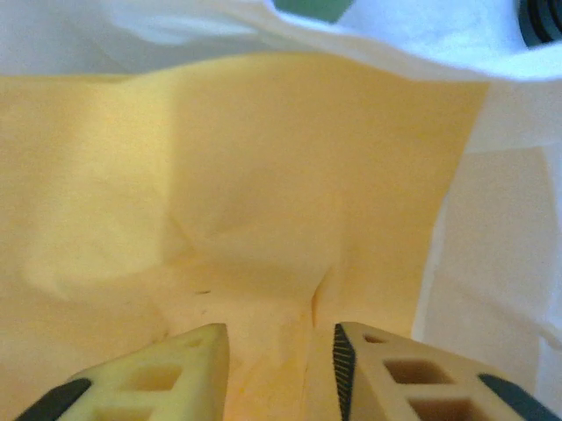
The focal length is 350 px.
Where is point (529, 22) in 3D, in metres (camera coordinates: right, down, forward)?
(0.212, -0.159, 0.288)

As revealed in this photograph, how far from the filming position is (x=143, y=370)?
7.0 cm

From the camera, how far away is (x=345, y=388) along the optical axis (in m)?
0.080

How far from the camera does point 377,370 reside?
0.065m

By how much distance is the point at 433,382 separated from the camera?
0.067 m

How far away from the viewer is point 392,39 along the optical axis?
0.992ft

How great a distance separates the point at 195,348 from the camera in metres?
0.075

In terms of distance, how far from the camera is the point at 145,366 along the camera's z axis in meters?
0.070

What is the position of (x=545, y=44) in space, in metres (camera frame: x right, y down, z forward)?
(0.221, -0.138, 0.281)

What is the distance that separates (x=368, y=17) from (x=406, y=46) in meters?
0.042

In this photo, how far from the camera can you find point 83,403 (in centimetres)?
5.6

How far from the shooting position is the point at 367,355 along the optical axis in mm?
70

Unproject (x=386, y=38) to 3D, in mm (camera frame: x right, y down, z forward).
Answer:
(97, -153, 302)
